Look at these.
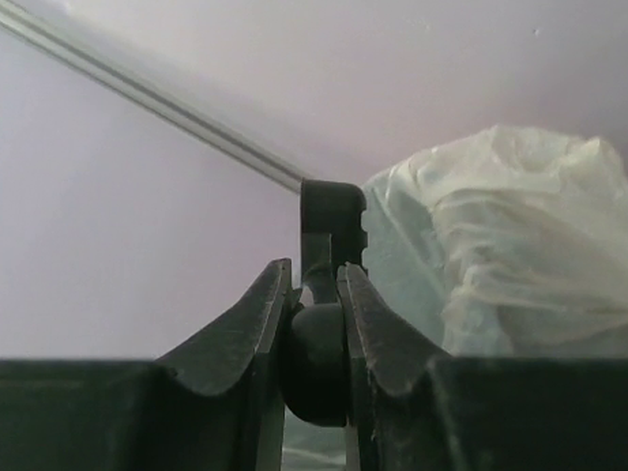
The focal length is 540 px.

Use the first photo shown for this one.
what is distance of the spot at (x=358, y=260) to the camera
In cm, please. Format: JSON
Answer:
{"estimate_cm": 21.7}
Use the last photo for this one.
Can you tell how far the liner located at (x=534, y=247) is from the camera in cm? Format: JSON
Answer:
{"estimate_cm": 27.7}
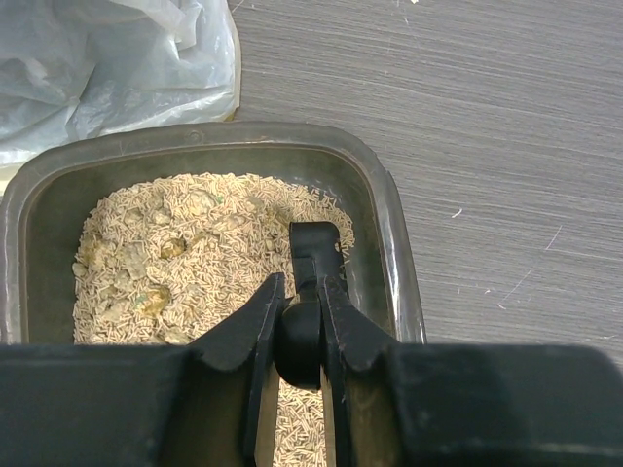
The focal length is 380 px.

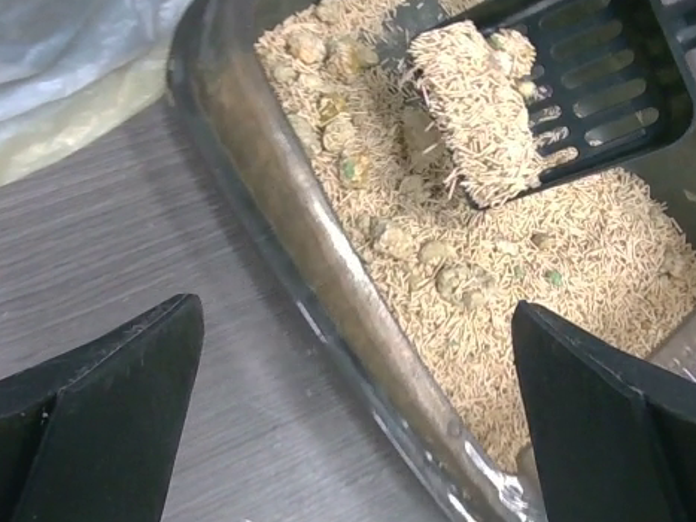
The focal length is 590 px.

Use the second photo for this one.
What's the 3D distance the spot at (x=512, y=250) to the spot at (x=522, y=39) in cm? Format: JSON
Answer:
{"estimate_cm": 20.9}
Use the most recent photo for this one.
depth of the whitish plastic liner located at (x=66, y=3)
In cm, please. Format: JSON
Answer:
{"estimate_cm": 26.2}
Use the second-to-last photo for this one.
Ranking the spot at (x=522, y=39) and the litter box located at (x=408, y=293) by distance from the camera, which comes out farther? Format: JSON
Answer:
{"estimate": "spot at (x=522, y=39)"}
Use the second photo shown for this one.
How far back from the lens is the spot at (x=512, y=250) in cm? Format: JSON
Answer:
{"estimate_cm": 33.9}
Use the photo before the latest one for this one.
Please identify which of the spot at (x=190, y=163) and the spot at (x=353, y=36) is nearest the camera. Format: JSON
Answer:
{"estimate": "spot at (x=190, y=163)"}
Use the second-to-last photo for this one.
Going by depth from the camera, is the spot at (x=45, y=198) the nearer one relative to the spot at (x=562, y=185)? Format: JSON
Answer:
{"estimate": true}
